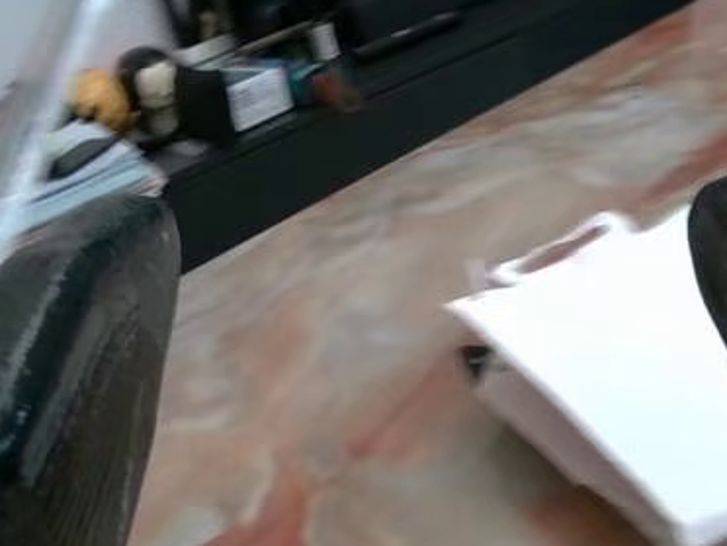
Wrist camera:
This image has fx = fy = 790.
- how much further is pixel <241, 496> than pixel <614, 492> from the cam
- ~2.5 inches
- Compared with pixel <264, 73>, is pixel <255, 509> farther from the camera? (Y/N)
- N
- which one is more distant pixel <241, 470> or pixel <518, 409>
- Pixel <241, 470>
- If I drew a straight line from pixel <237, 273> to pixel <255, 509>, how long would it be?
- ~6.5 inches
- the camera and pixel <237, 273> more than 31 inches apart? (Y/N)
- N
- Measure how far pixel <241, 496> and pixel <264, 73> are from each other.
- ~33.3 inches
